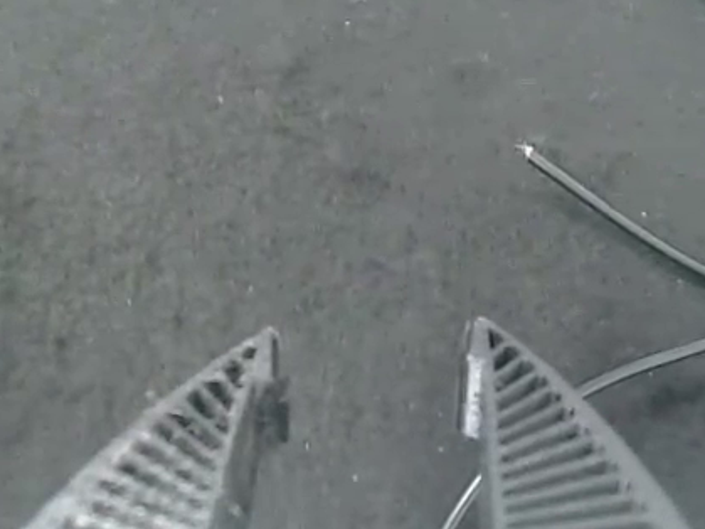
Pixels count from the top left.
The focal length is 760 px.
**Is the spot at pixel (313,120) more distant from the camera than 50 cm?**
No

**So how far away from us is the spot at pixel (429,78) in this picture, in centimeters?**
22.6

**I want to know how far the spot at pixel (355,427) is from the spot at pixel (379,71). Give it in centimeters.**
10.8

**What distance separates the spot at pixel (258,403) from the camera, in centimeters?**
12.0

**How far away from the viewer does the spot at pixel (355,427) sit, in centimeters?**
18.0

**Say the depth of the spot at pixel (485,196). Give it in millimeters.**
206

